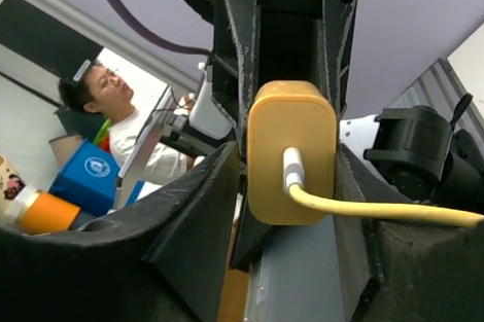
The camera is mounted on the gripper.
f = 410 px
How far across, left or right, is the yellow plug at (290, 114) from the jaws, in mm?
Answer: Right: 3 millimeters
